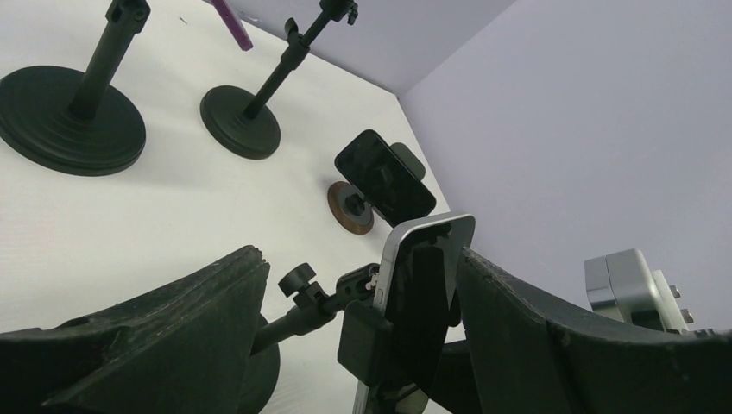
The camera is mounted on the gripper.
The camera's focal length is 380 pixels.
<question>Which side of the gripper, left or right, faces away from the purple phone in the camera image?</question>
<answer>Right</answer>
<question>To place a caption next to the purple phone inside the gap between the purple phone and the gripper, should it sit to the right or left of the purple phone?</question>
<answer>Right</answer>
